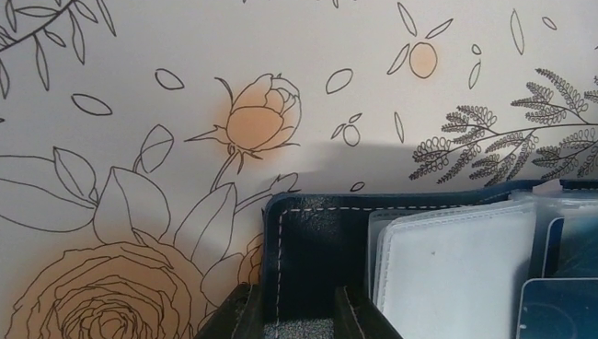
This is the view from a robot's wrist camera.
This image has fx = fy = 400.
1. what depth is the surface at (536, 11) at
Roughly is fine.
12 centimeters, roughly.
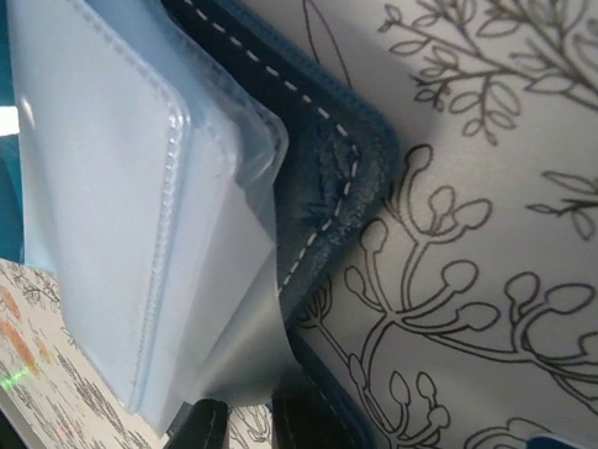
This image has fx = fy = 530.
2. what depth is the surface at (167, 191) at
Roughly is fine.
6 centimeters, roughly.
